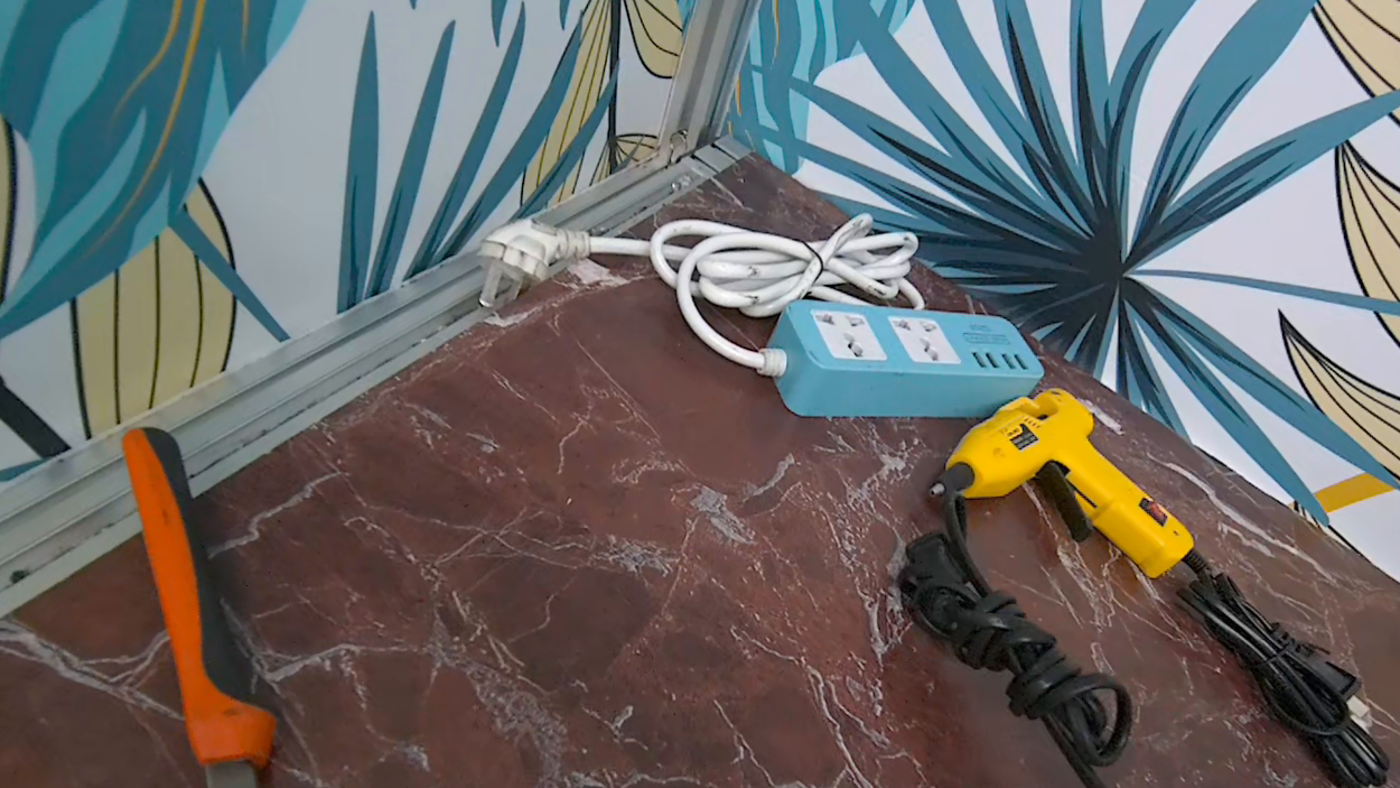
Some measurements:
I want to know how far the blue power strip is from the camera. -> approx. 38.0 centimetres
I want to know how far the yellow glue gun is from the camera. -> approx. 38.9 centimetres
Before the grasp: does the blue power strip fit within a 7.6 centimetres grip aperture? Yes or no? -> yes
